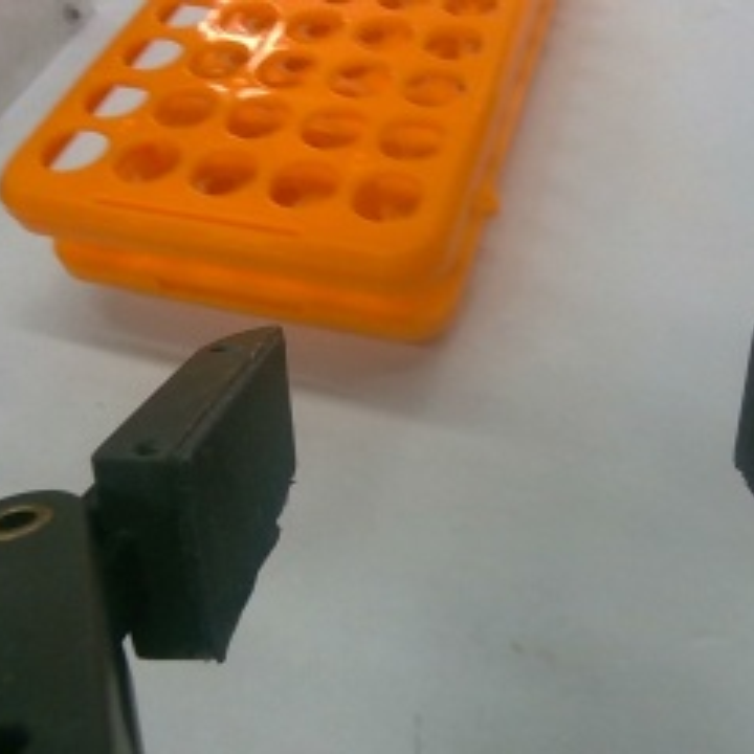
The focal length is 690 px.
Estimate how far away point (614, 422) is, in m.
0.19
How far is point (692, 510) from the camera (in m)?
0.18
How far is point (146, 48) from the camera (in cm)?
21.0
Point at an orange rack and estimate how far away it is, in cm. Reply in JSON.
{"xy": [287, 142], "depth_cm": 18.2}
